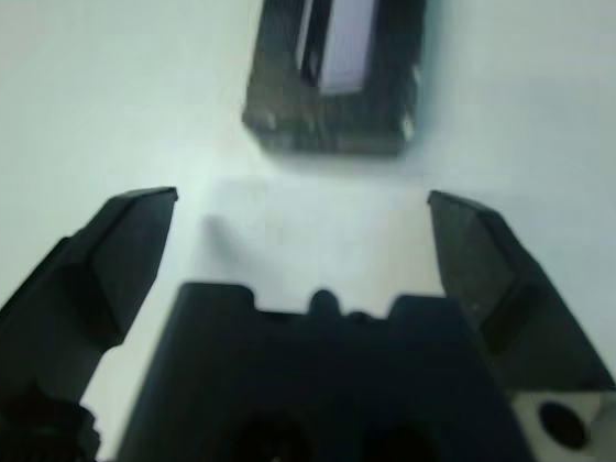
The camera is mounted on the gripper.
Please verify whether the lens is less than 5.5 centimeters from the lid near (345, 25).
No
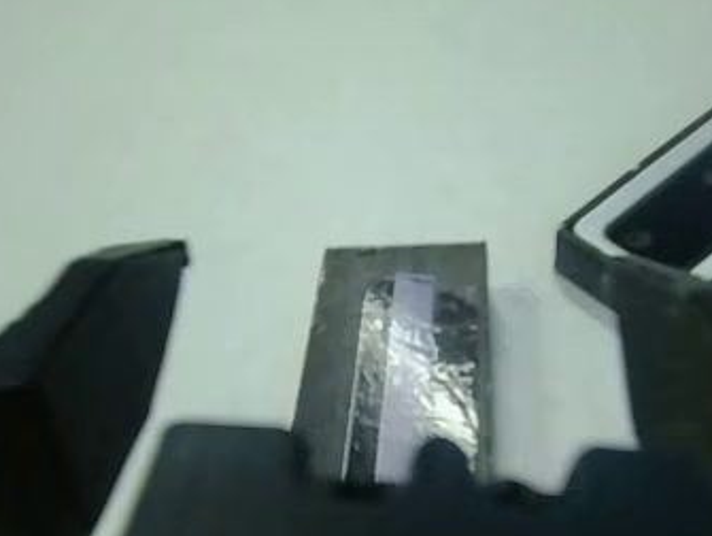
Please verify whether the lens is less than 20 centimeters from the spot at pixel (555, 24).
No
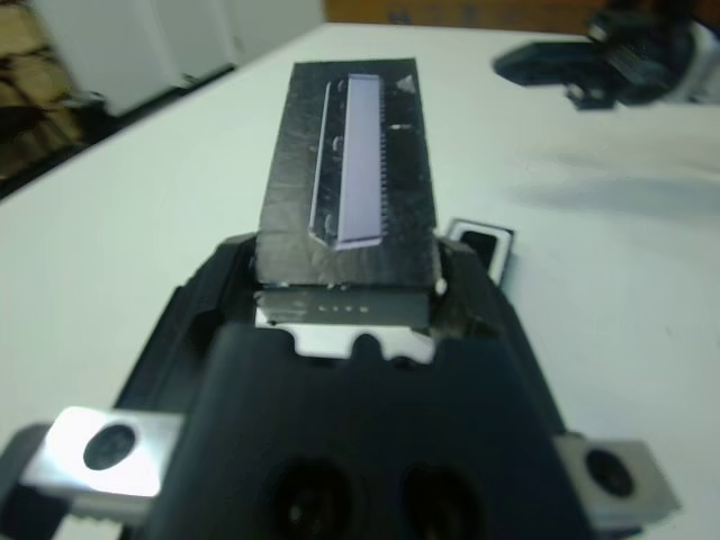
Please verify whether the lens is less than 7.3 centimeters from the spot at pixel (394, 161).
No
